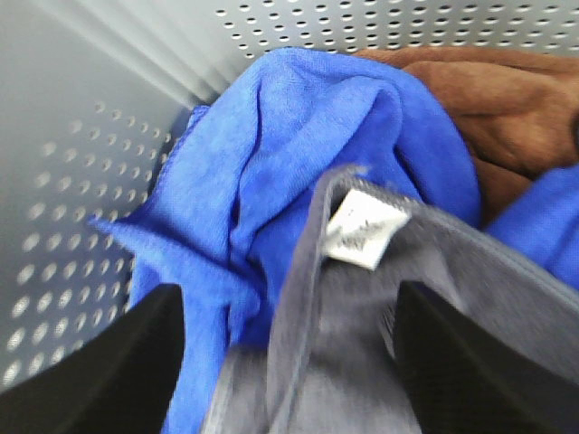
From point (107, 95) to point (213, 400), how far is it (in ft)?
0.396

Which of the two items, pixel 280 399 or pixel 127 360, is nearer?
pixel 127 360

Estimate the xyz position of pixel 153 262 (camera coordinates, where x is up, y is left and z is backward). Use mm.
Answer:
(-27, 55, -182)

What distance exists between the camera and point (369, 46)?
0.216 metres

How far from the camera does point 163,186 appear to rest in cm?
20.1

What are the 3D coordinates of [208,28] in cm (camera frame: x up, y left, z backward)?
(7.3, 3.4, -19.5)

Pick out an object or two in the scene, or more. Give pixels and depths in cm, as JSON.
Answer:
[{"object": "towel", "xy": [362, 325], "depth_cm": 16.5}, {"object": "brown cloth", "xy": [488, 100], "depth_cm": 20.9}, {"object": "small white label", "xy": [362, 231], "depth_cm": 17.0}, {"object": "grey plastic basket", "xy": [81, 136], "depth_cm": 16.3}, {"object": "bright blue cloth", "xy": [298, 154], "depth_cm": 19.4}]

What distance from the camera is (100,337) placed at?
8.8cm

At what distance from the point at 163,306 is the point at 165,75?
0.135 metres

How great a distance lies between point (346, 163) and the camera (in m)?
0.192

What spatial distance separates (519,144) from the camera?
0.209 m

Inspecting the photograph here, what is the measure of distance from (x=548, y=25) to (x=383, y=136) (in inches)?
3.17

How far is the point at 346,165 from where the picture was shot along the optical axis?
0.184 metres

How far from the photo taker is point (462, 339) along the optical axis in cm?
8.8

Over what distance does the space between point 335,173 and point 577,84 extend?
0.124 m

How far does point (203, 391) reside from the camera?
17.9 centimetres

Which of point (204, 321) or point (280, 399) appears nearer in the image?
point (280, 399)
